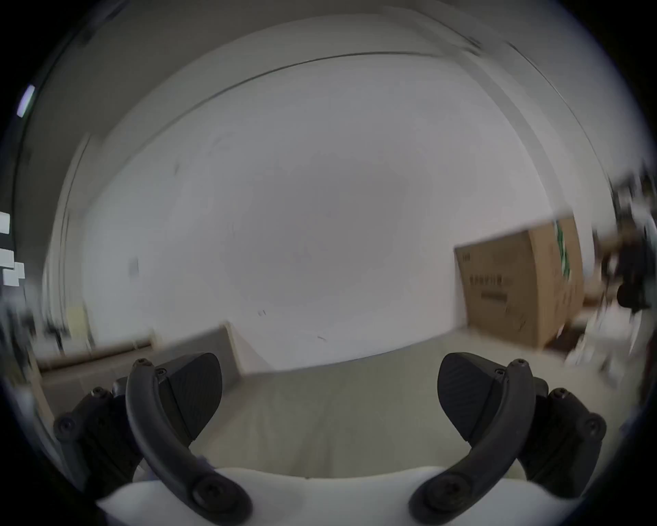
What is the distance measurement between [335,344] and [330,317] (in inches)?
6.63

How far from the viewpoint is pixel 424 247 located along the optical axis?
3.538 feet

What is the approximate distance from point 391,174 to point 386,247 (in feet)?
1.539

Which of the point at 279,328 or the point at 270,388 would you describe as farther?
the point at 279,328

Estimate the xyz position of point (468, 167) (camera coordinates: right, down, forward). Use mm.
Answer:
(1006, -690, 1052)

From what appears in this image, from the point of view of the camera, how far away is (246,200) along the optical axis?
3.791 ft

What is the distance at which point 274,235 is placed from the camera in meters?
1.133

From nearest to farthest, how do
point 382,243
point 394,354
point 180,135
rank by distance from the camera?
point 394,354, point 382,243, point 180,135

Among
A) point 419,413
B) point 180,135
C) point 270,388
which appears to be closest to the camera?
point 419,413

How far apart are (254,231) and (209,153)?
0.839m

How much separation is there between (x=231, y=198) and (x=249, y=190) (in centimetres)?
13.9

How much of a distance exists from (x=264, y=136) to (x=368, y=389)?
164.7 cm

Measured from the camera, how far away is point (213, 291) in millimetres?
1135

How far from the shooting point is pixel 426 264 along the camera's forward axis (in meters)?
1.074

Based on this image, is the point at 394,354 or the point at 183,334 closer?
the point at 394,354

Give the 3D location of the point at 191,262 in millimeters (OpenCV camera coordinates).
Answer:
(-966, -10, 1157)

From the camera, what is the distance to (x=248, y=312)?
111.6 cm

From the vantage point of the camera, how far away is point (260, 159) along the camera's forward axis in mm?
1166

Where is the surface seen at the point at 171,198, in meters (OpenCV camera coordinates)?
(-1.295, -0.540, 1.205)

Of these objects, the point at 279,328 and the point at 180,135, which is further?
the point at 180,135

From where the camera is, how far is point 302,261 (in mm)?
1116

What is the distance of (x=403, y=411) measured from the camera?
0.487 metres

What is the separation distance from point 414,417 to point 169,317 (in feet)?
5.453
